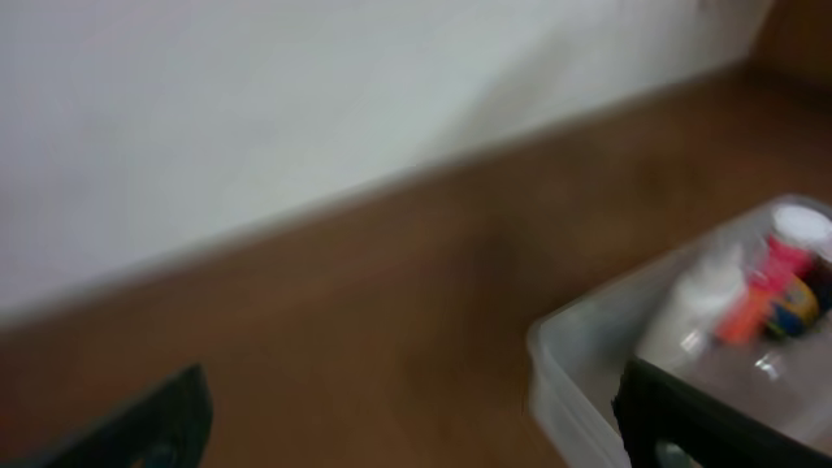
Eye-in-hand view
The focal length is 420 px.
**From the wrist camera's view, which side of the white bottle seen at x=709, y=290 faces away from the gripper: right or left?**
right

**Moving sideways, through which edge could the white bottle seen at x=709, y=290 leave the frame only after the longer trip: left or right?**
left

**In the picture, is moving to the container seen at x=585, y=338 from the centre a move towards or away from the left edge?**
away from

